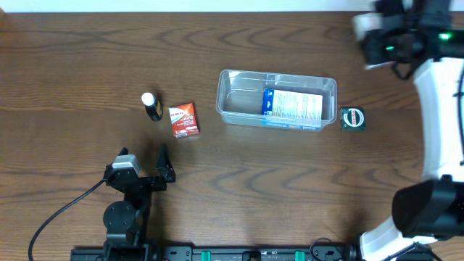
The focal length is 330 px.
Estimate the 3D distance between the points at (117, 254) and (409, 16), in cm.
68.3
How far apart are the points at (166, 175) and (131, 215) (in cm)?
13.7
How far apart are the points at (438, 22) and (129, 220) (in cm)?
61.8
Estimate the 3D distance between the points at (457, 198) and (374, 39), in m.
0.336
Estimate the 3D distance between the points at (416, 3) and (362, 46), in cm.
19.2
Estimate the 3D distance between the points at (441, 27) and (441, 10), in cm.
2.7
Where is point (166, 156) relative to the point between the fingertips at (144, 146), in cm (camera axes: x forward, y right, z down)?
-1.5, 5.3, 2.2
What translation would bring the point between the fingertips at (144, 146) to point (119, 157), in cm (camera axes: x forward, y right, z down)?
-2.5, -5.0, 2.5
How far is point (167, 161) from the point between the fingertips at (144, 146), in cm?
6.8
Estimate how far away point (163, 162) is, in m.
0.702
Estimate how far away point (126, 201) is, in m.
0.604
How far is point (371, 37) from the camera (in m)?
0.657
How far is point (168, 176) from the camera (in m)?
0.715
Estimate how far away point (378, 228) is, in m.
0.625
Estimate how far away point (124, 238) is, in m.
0.577
